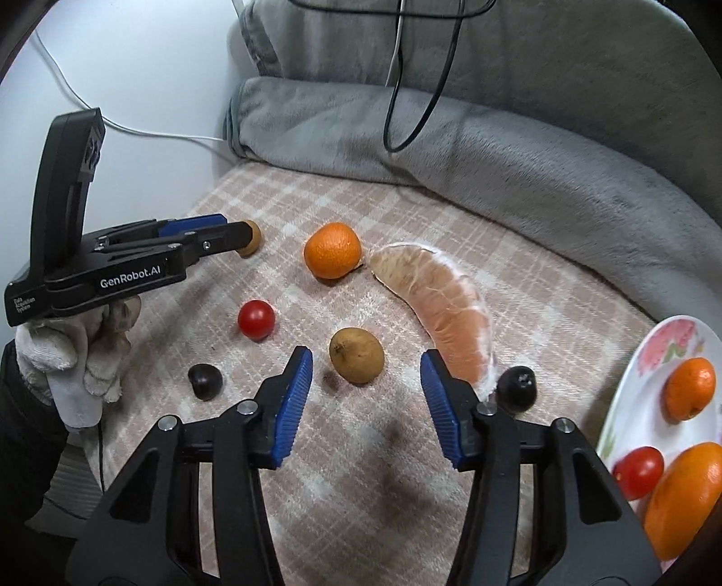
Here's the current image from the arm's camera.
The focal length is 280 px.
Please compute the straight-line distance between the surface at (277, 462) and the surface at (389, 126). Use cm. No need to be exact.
It's about 22cm.
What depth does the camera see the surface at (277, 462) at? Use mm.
62mm.
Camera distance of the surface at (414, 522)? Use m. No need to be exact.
Depth: 0.10m.
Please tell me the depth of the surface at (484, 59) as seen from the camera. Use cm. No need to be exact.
Estimated at 13cm.
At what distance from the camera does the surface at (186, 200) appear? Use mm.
I'd estimate 301mm.
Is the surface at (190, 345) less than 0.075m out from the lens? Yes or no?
no
